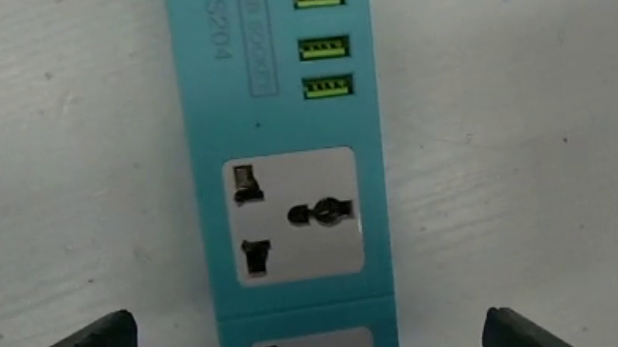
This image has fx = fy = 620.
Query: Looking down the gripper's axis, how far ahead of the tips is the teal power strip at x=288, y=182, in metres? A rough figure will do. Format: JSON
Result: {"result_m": 0.03}
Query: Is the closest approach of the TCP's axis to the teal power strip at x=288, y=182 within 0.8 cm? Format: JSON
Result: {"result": false}
